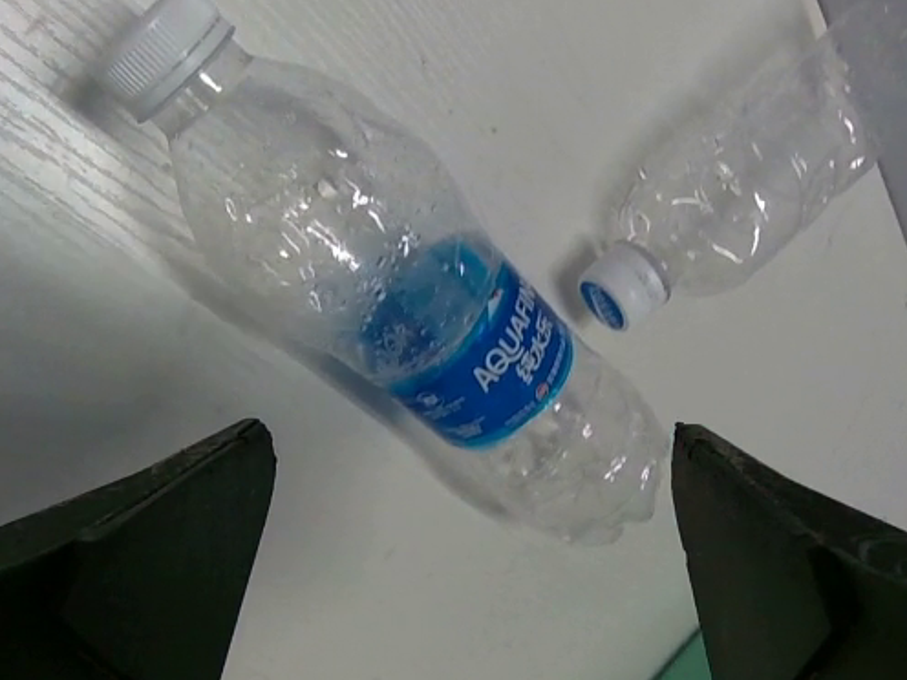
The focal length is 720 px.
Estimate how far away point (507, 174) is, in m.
0.27
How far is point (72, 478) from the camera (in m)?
0.20
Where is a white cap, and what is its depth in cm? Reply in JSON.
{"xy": [181, 31], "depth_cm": 15.5}
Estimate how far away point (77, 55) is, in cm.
18.2
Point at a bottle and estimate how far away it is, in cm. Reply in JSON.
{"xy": [322, 212], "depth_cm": 19.2}
